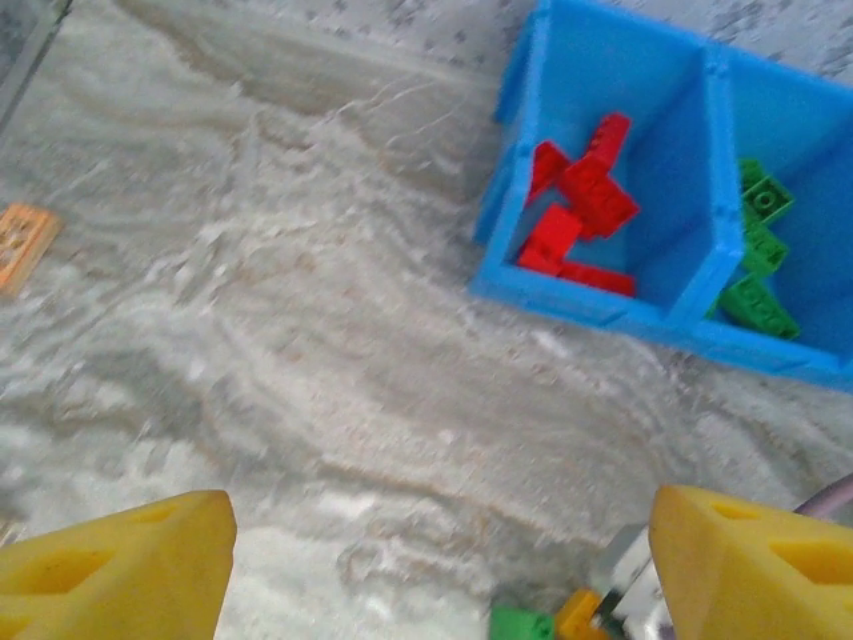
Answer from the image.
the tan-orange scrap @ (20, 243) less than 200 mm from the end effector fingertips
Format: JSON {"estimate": false}
